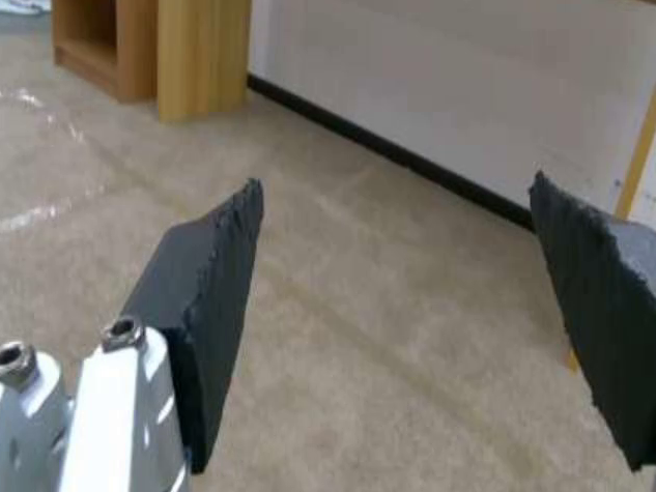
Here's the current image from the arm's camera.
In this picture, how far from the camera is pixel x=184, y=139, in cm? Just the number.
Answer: 159.5
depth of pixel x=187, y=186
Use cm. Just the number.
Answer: 137.0
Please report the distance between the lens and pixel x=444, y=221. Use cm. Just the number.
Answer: 143.5
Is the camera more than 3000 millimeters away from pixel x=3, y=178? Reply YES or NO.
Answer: NO.
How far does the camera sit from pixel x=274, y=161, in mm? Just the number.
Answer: 1562
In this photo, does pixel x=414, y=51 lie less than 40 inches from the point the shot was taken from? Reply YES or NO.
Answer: NO.
